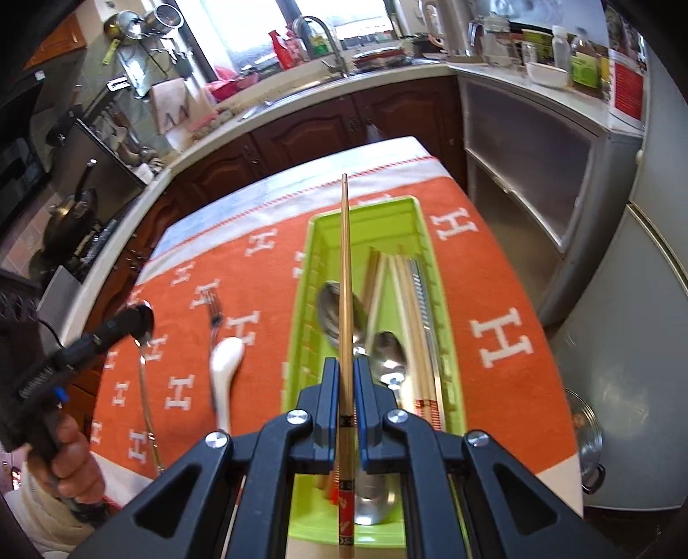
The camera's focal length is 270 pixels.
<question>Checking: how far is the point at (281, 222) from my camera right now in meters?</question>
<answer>0.390 m</answer>
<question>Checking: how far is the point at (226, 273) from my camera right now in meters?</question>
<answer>0.359 m</answer>
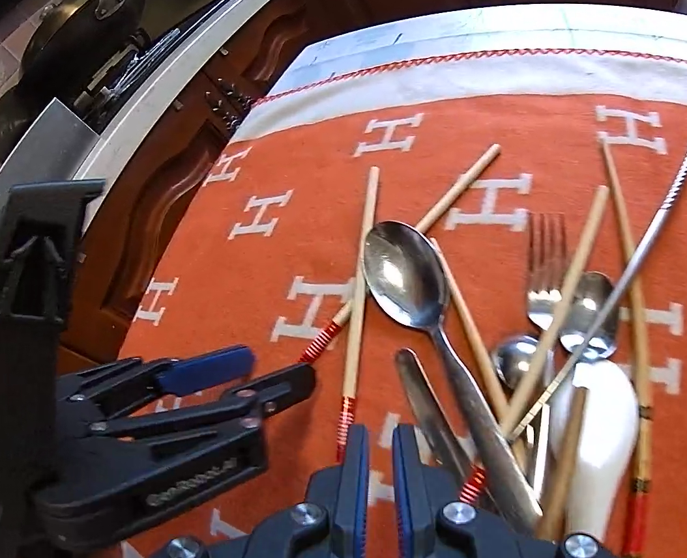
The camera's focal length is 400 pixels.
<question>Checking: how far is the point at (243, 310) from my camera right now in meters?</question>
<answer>0.262 m</answer>
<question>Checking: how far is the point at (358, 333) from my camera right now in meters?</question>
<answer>0.204 m</answer>
